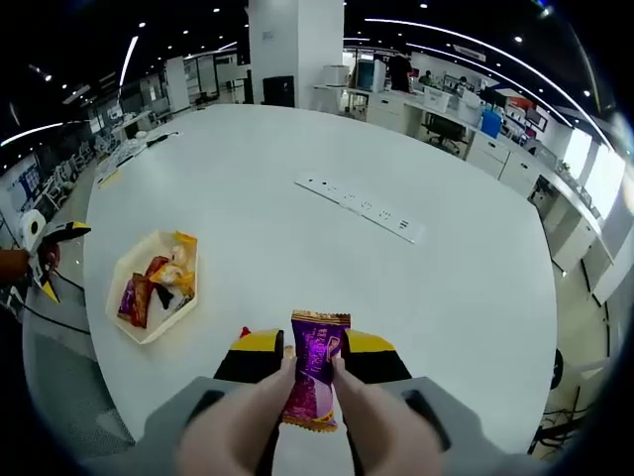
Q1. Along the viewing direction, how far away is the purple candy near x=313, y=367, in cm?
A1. 9.9 centimetres.

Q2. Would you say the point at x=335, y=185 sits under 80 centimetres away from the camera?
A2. Yes.

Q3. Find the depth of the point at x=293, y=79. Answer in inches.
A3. 85.0 inches.

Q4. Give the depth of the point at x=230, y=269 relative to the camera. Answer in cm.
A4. 30.8 centimetres.

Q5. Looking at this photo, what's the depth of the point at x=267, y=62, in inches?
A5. 84.4 inches.

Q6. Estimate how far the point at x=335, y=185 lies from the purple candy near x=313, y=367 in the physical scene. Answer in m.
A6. 0.412 metres.

